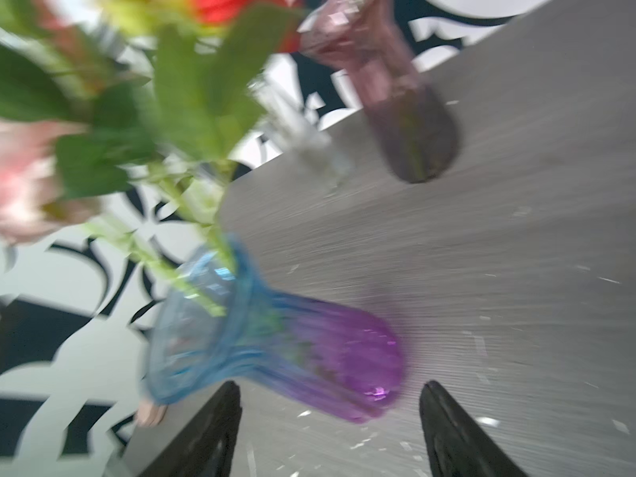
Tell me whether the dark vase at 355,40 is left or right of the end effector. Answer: Right
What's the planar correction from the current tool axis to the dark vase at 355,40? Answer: Right by 2.0 cm and up by 13.3 cm
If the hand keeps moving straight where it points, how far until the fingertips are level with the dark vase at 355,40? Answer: About 24.4 cm
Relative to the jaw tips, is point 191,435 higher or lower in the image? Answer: Lower
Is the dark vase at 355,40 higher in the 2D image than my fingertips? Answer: Yes
